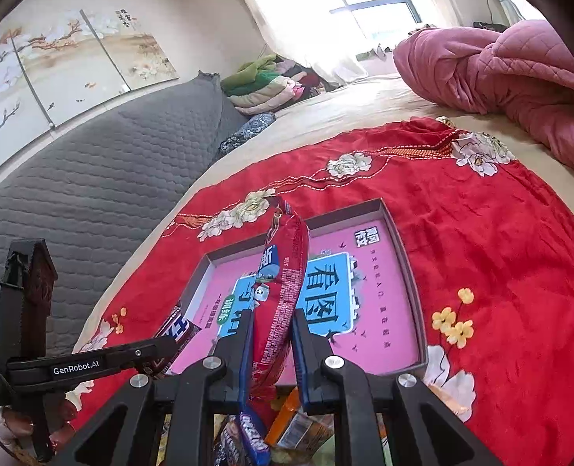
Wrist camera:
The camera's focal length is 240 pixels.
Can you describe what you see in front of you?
A black gripper holds a long, shiny red packet over a shallow pink-lined box on a red floral cloth, with more packets nearby and a bed with folded clothes and a pink quilt behind.
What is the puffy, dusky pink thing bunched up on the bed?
A quilt or comforter
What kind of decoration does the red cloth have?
It is decorated with pale white and yellow flowers.
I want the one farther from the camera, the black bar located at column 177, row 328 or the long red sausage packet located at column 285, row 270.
The black bar
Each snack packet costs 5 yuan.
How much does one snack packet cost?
5 yuan
